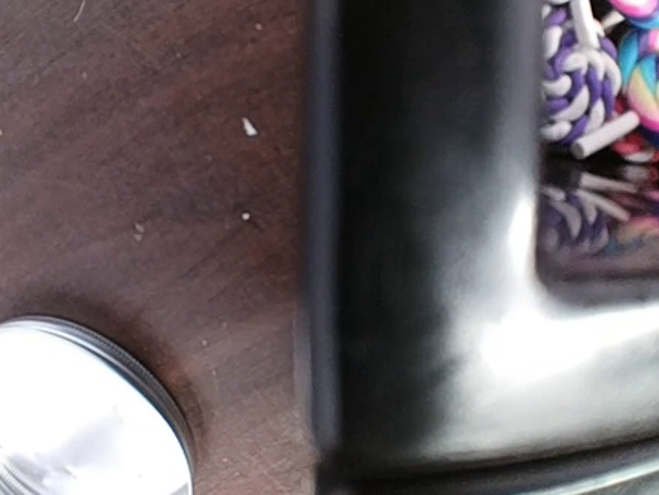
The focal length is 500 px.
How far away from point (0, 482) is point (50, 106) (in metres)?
0.128

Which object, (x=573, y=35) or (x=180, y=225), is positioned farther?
(x=180, y=225)

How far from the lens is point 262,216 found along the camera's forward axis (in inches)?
4.85

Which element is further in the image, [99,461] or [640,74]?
[99,461]

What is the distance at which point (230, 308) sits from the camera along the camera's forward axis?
131 millimetres

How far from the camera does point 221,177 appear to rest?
120 millimetres

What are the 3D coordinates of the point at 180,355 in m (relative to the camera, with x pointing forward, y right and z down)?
(0.134, -0.042, 0.030)

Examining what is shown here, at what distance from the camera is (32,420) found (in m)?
0.141

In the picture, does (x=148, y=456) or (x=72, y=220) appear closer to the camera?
(x=72, y=220)

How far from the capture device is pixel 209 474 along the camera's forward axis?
0.147m

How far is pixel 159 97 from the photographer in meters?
0.115

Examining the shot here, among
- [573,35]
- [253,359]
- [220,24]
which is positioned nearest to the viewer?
[573,35]

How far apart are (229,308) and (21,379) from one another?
0.076 metres

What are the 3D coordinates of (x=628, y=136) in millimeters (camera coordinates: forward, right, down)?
(88, 60, -22)

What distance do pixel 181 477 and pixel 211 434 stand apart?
16 millimetres

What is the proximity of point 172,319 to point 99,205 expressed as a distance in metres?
0.036

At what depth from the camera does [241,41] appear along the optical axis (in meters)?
0.111

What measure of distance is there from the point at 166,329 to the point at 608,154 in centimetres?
11.7

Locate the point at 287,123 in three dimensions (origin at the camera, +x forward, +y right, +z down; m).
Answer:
(0.117, -0.010, -0.029)

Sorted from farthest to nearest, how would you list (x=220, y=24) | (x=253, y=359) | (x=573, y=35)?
(x=253, y=359) > (x=220, y=24) > (x=573, y=35)

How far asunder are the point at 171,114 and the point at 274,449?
0.099m

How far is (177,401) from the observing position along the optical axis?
0.456 ft

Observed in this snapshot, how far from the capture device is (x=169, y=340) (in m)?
0.133
